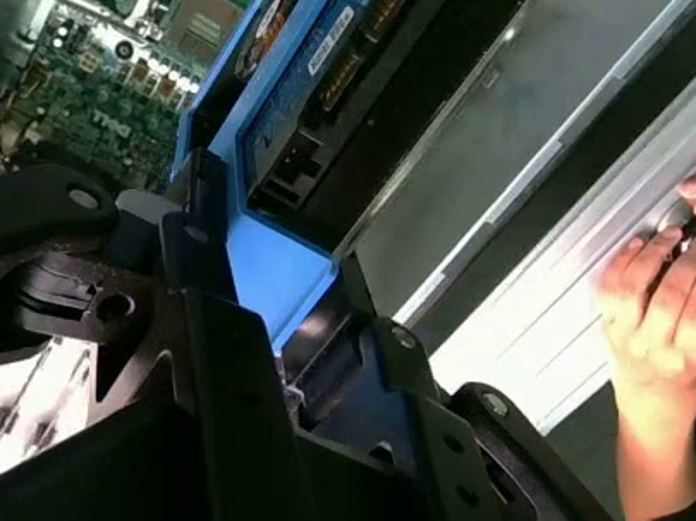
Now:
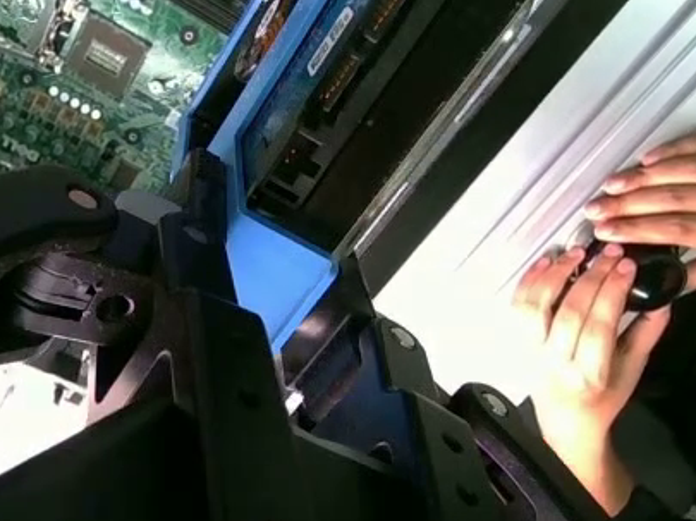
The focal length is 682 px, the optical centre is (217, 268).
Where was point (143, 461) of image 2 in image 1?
on the gripper
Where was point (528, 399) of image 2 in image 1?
[608, 385]
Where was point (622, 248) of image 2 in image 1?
out of view
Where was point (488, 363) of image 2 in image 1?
[571, 348]
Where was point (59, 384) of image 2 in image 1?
hidden
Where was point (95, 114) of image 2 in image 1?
[193, 88]
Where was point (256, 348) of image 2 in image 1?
on the gripper
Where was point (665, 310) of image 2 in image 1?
out of view
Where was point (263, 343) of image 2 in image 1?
on the gripper
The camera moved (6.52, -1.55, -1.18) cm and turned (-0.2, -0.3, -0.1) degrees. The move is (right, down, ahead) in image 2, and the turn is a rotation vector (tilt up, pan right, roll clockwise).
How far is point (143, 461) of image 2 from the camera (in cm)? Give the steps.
Match in image 1: it moves with the camera, so can't triangulate
Depth ≈ 7.6 cm
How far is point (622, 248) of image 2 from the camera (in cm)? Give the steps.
Match in image 1: out of view, so can't triangulate
Depth ≈ 46.2 cm
